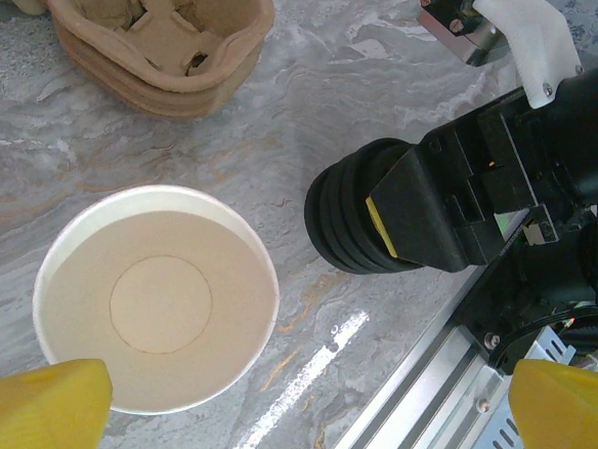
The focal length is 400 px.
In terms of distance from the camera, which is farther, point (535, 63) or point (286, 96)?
point (286, 96)

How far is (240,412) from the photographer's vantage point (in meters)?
0.256

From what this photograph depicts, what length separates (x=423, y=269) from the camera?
325 millimetres

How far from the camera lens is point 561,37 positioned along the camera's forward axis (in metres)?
0.172

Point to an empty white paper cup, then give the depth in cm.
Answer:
(157, 293), 25.5 cm

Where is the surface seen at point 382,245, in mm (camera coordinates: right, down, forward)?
(51, 13, 246)

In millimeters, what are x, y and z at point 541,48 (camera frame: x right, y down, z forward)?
(98, -71, 161)

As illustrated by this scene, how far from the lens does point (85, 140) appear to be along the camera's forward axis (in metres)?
0.261

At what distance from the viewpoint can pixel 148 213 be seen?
0.566 ft

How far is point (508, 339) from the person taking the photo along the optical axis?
32.2 centimetres

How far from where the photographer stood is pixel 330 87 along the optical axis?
1.092ft

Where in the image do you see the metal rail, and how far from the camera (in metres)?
[453,396], 0.311 metres

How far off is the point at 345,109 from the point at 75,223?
0.790 feet

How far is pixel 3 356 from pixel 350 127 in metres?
0.279

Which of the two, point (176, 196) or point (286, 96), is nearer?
point (176, 196)

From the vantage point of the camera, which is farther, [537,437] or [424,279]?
[424,279]

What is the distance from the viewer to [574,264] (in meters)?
0.293

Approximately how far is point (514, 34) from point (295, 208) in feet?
0.584

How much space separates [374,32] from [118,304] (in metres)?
0.308
